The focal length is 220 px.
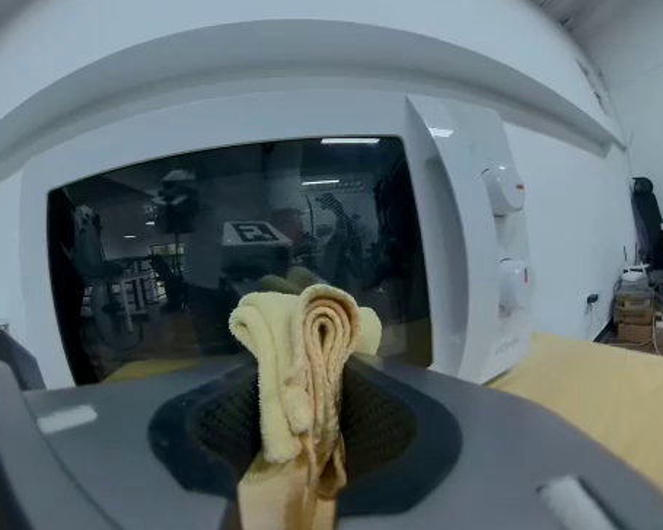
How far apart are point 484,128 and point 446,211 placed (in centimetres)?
10.2

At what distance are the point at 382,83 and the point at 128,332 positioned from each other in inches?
33.36

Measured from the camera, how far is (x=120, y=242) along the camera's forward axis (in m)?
0.101

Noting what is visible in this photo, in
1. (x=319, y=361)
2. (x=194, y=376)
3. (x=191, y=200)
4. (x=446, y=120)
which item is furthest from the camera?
(x=446, y=120)

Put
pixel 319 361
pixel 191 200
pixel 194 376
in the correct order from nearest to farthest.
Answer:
pixel 194 376
pixel 319 361
pixel 191 200

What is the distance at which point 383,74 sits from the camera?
1.907 ft

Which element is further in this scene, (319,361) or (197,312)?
(197,312)

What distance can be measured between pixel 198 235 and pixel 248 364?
0.257 ft

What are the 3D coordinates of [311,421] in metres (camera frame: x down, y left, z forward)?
(0.066, 0.007, 0.083)

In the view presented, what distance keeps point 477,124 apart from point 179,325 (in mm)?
268

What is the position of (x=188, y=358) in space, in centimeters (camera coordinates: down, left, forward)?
(6.0, 8.7, 11.6)

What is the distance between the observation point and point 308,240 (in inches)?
5.04

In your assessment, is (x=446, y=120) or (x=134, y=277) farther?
(x=446, y=120)

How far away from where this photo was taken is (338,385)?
0.306 ft

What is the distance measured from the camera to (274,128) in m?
0.116

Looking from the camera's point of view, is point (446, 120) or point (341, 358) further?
point (446, 120)

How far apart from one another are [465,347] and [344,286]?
3.76 inches

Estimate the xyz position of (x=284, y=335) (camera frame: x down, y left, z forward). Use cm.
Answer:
(2.9, 1.8, 8.5)

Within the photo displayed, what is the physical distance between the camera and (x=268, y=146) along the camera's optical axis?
117 millimetres

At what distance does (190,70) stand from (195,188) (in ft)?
2.343

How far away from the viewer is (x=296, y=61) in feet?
1.680

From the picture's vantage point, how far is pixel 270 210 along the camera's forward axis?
122 mm

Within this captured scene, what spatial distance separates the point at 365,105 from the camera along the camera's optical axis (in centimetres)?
12.7
